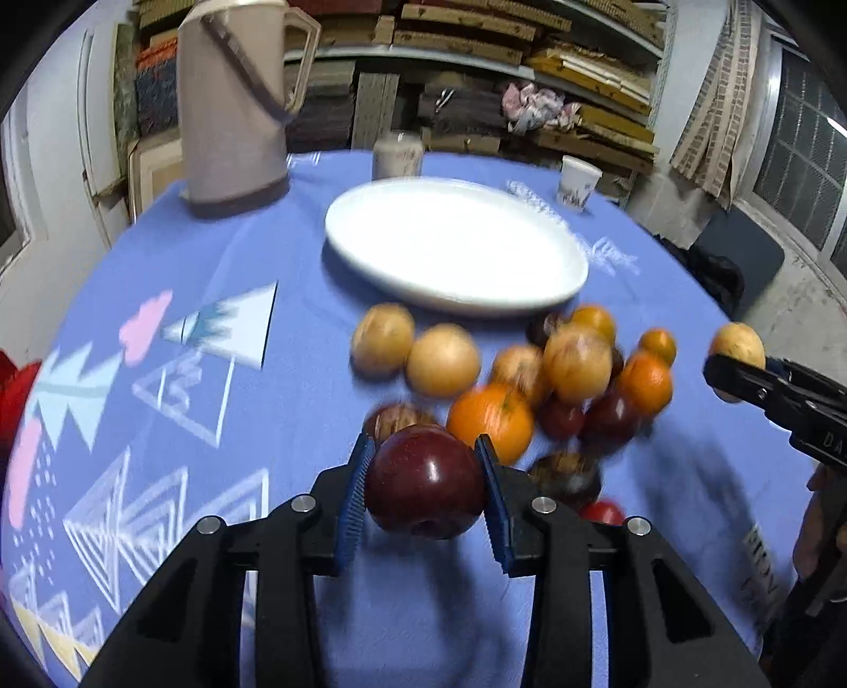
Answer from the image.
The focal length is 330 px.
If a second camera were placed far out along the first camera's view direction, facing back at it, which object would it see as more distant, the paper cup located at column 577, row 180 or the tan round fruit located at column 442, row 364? The tan round fruit
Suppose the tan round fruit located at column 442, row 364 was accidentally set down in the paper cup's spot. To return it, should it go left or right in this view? Left
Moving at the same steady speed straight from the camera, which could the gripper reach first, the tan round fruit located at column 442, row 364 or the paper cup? The tan round fruit
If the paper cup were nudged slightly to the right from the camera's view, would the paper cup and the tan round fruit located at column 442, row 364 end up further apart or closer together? Further apart
